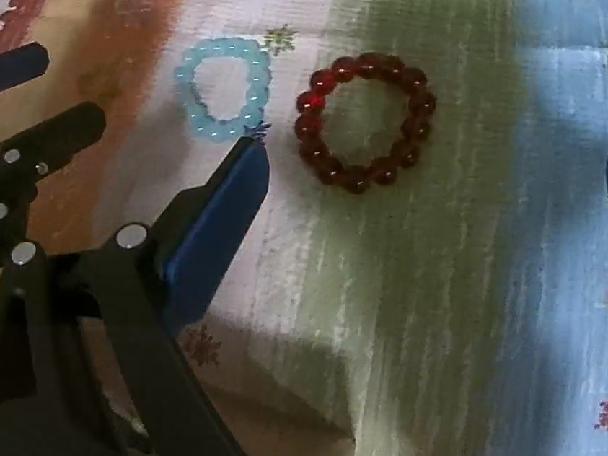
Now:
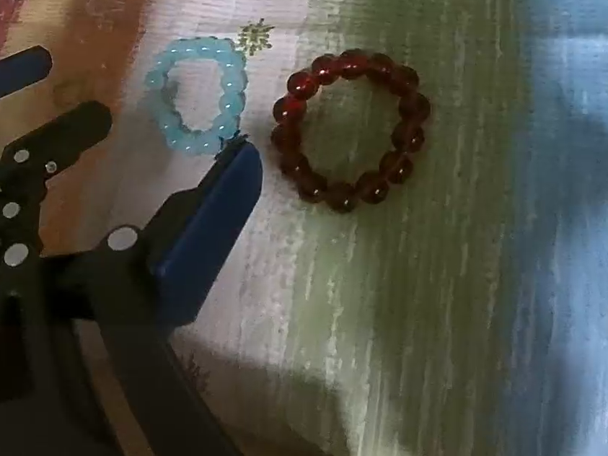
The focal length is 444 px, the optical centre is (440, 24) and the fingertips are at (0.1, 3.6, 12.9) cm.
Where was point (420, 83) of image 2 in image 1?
[428, 83]
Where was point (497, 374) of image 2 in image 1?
[491, 341]
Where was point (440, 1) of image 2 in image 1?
[446, 13]
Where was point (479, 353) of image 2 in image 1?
[475, 322]
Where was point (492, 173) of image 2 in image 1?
[489, 162]
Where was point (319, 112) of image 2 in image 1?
[337, 106]
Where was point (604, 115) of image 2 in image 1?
[588, 114]
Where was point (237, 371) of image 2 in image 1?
[248, 340]
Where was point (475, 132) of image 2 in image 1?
[475, 126]
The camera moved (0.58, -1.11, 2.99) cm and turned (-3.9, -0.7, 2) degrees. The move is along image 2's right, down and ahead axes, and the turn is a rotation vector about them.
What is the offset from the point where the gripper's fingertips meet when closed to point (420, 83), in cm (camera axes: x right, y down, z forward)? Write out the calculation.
In image 1: (428, 83)
Lens distortion: small
Without the rotation = (428, 83) rotated by (3.9, 0.7, -2) degrees = (435, 53)
Parallax in y = 53 − 83 = -30 px
Pixels from centre = 53 − 24 = 29 px
Depth = (focal length × move down − pixels from centre × move ahead) ÷ parallax = (444 × (-1.11) − 29 × 2.99) ÷ (-30) = (-492.84 − 86.71) ÷ (-30) = -579.55 ÷ (-30) = 19.3 cm
Right of the camera = (x − centre x) × depth ÷ focal length = (420 − 440) × 19.3 ÷ 444 = -0.9 cm
Down from the camera = (y − centre y) × depth ÷ focal length = (83 − 24) × 19.3 ÷ 444 = 2.6 cm
Offset = (right, down, depth) − fingertips = (-0.9, 2.6, 19.3) − (0.1, 3.6, 12.9) = (-1.0, -1.0, 6.4) cm
Between the fingers? no
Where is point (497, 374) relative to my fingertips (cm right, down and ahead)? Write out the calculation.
In image 1: (491, 341)
Lens distortion: too large to triangulate
Depth by eye ≈ 12.8 cm
Right of the camera ≈ 2.2 cm
Down from the camera ≈ 13.2 cm
Offset = (right, down, depth) − fingertips = (2.2, 13.2, 12.8) − (0.1, 3.6, 12.9) = (2.1, 9.6, -0.1) cm
Between the fingers? no
